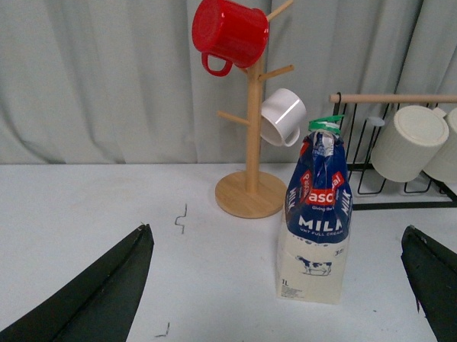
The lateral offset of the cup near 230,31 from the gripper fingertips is 2.4 cm to the left.
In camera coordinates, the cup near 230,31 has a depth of 34.3 cm.
